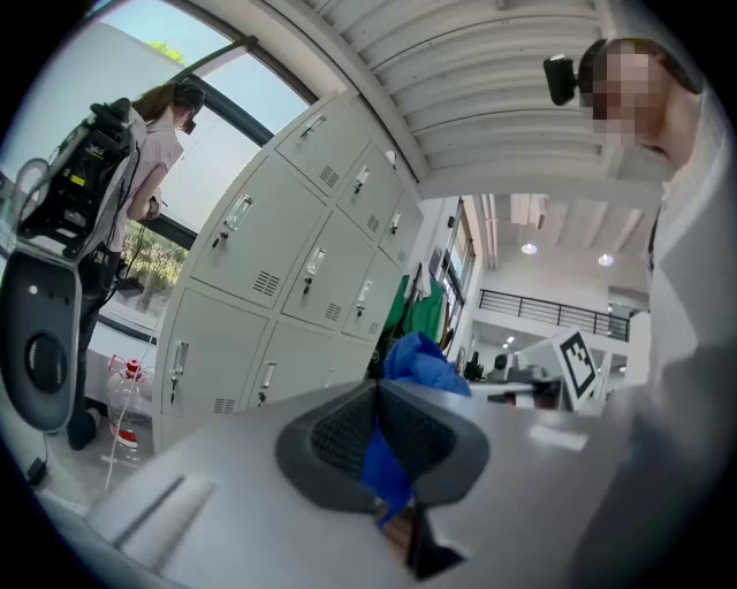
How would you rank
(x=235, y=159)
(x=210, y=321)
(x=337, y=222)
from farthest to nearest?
(x=235, y=159) > (x=337, y=222) > (x=210, y=321)

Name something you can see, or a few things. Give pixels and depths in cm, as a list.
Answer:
- locker doors [288, 265]: 52.1 cm
- cloth [419, 360]: 11.7 cm

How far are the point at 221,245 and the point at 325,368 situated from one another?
58.8 centimetres

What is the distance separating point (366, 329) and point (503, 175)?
1.794 m

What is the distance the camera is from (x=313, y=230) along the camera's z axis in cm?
56.2

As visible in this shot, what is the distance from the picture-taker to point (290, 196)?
0.479 m

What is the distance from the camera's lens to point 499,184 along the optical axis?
1260 millimetres

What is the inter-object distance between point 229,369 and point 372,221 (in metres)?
0.789

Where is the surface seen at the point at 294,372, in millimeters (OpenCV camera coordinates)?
(-286, 291, 586)

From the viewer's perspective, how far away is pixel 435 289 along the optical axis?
5.365 feet

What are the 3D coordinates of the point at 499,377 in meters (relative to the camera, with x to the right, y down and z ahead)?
(0.131, 0.086, 0.144)

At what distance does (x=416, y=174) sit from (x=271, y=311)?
2.040 meters

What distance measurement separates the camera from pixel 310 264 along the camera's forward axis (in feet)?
1.886

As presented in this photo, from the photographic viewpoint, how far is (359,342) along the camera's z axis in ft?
2.704

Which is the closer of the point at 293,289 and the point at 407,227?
the point at 293,289

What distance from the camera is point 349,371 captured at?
80.4 cm

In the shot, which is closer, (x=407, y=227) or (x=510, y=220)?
(x=407, y=227)

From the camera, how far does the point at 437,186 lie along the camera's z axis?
5.461 feet
